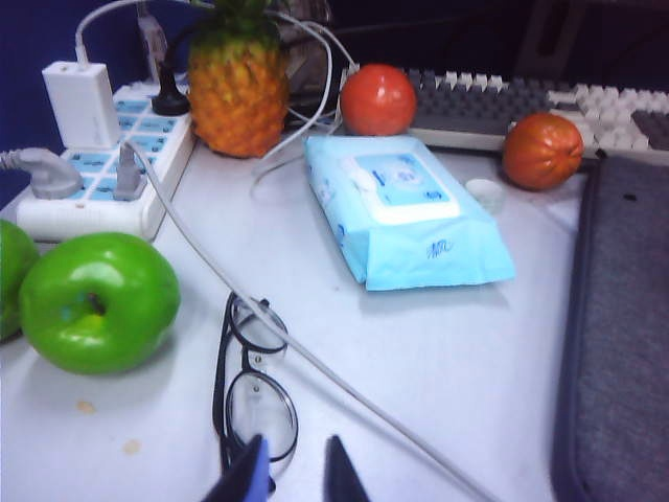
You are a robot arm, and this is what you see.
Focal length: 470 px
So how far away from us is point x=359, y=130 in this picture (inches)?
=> 19 inches
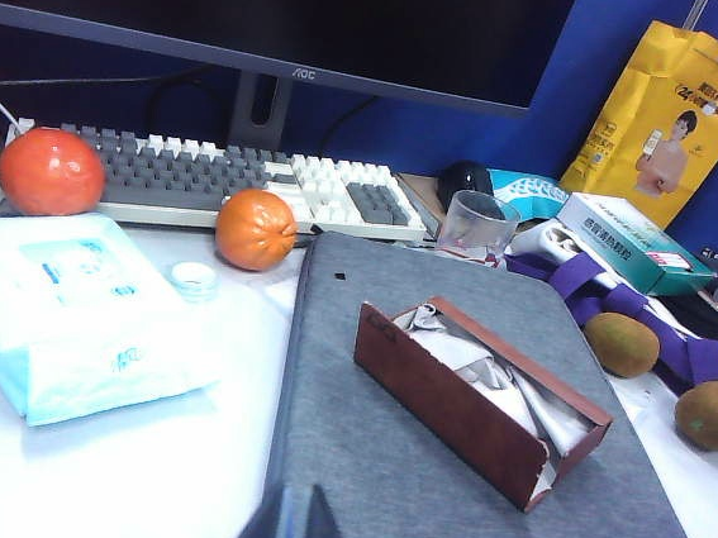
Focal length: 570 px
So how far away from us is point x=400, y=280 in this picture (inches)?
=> 22 inches
